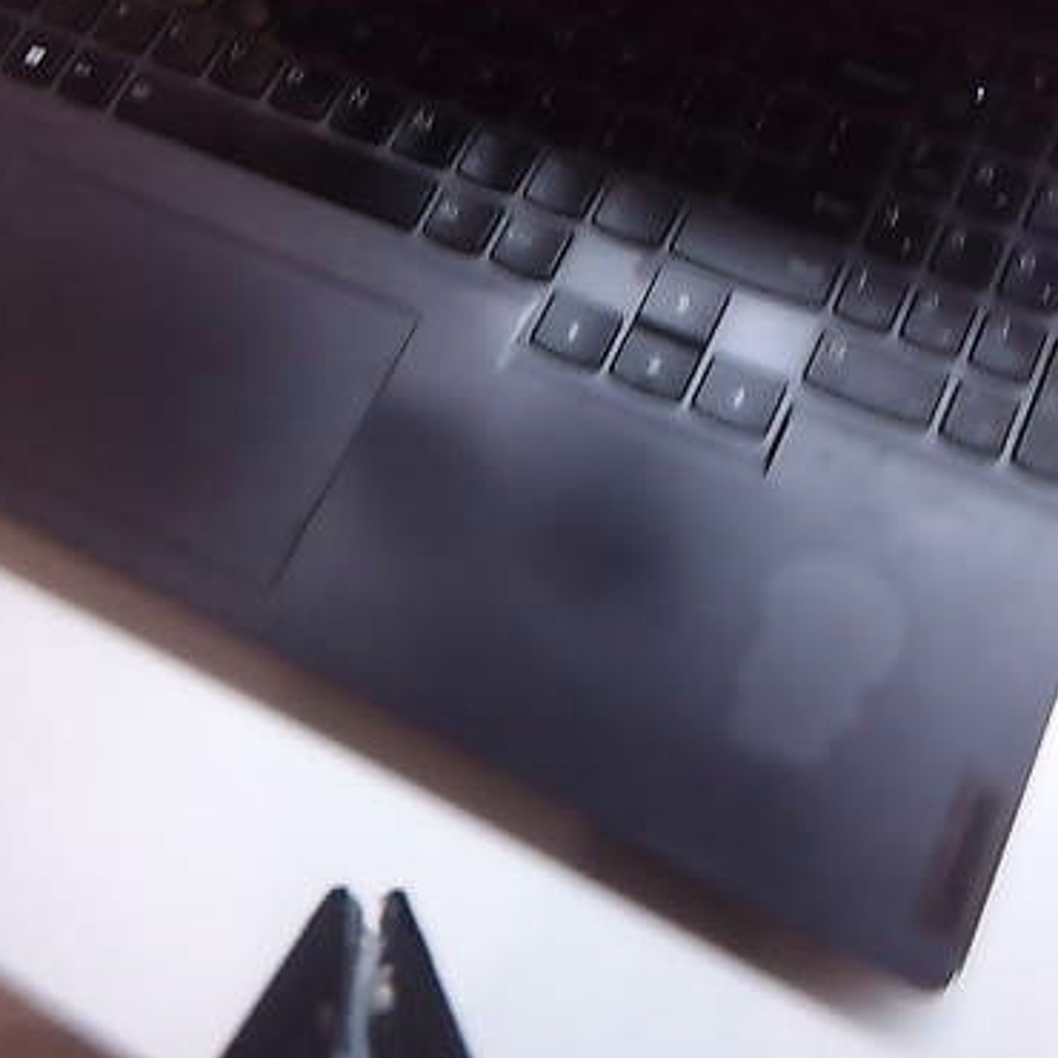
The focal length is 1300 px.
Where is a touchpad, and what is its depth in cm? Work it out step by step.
Location: (150, 370)
Endpoints: (73, 515), (197, 223)
Size in the image = √((197 − 73)² + (515 − 223)²) = 317 px
Real size ≈ 8.0 cm
Distance = focal length × real size / size in the image = 1300 × 8.0 / 317 = 32.8 cm
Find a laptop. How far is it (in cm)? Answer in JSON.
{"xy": [561, 210], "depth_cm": 32.0}
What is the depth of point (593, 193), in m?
0.321
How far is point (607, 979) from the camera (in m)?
0.273
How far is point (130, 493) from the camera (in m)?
0.305
